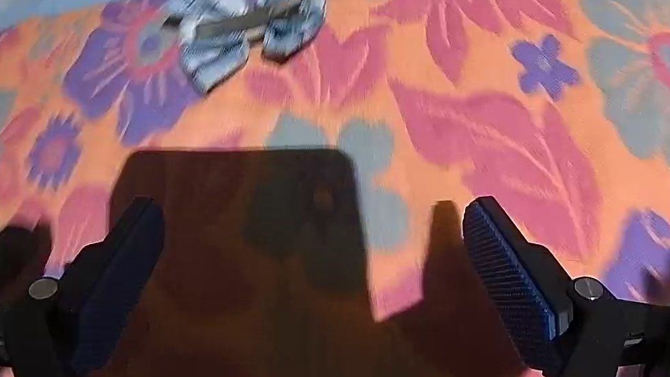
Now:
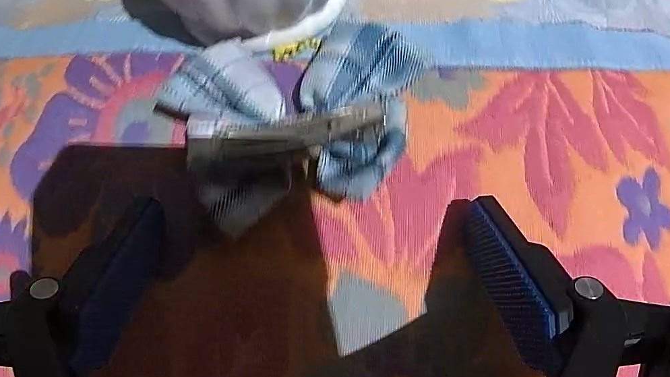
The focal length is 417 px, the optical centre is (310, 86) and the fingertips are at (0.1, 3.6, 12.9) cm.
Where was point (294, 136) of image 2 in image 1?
[246, 20]
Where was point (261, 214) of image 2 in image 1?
[226, 71]
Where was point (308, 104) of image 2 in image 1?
[261, 3]
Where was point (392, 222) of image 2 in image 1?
[319, 75]
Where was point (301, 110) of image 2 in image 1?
[257, 7]
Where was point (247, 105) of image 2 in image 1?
[219, 8]
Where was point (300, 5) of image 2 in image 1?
out of view
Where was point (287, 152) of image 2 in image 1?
[243, 31]
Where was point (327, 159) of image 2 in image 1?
[270, 32]
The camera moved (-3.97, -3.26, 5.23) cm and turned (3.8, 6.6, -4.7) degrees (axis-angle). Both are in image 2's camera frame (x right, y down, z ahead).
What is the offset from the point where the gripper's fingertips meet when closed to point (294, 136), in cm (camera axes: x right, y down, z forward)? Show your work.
In image 1: (246, 20)
Lens distortion: small
Without the rotation = (246, 20) rotated by (-3.8, -6.6, 4.7) degrees = (201, 40)
Parallax in y = 40 - 136 = -96 px
Pixels from centre = 40 - 86 = -46 px
Depth = (focal length * move down - pixels from centre * move ahead) / parallax = (417 * (-3.26) - (-46) * 5.23) / (-96) = (-1359.42 - (-240.58)) / (-96) = -1118.84 / (-96) = 11.7 cm
Right of the camera = (x - centre x) * depth / focal length = (294 - 310) * 11.7 / 417 = -0.4 cm
Down from the camera = (y - centre y) * depth / focal length = (136 - 86) * 11.7 / 417 = 1.4 cm
Offset = (right, down, depth) - fingertips = (-0.4, 1.4, 11.7) - (0.1, 3.6, 12.9) = (-0.5, -2.2, -1.2) cm
Between the fingers? no
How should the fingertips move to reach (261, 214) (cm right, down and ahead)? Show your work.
In image 1: (226, 71)
Lens distortion: small
Without the rotation = (226, 71) rotated by (-3.8, -6.6, 4.7) degrees = (175, 90)
Parallax in y = 90 - 214 = -124 px
Pixels from centre = 90 - 86 = 4 px
Depth = (focal length * move down - pixels from centre * move ahead) / parallax = (417 * (-3.26) - 4 * 5.23) / (-124) = (-1359.42 - 20.92) / (-124) = -1380.34 / (-124) = 11.1 cm
Right of the camera = (x - centre x) * depth / focal length = (261 - 310) * 11.1 / 417 = -1.3 cm
Down from the camera = (y - centre y) * depth / focal length = (214 - 86) * 11.1 / 417 = 3.4 cm
Offset = (right, down, depth) - fingertips = (-1.3, 3.4, 11.1) - (0.1, 3.6, 12.9) = (-1.4, -0.2, -1.8) cm
Between the fingers? yes
